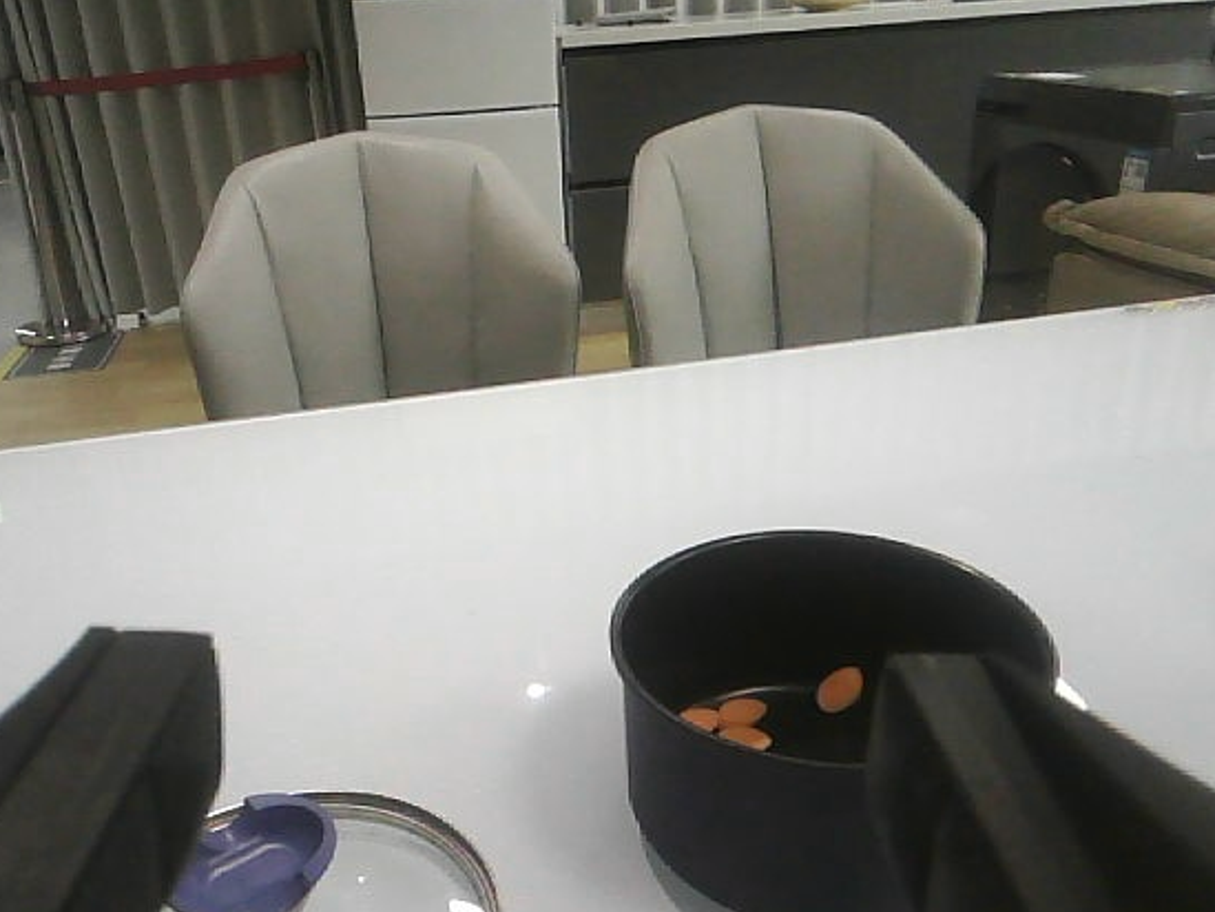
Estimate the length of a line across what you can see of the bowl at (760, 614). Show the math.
Actual size ≈ 17.4 cm
Opposite edges: (695, 886), (893, 540)
Apparent size = √((893 − 695)² + (886 − 540)²) = 399 px
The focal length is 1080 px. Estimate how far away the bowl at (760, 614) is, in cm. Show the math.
Depth = focal length × actual size ÷ apparent size = 1080 × 17.4 ÷ 399 = 47.1 cm
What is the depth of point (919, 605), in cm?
48.3
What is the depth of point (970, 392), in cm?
89.6
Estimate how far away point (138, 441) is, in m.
0.900
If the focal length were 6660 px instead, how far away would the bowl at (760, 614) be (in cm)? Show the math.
Depth = focal length × actual size ÷ apparent size = 6660 × 17.4 ÷ 399 = 290.4 cm
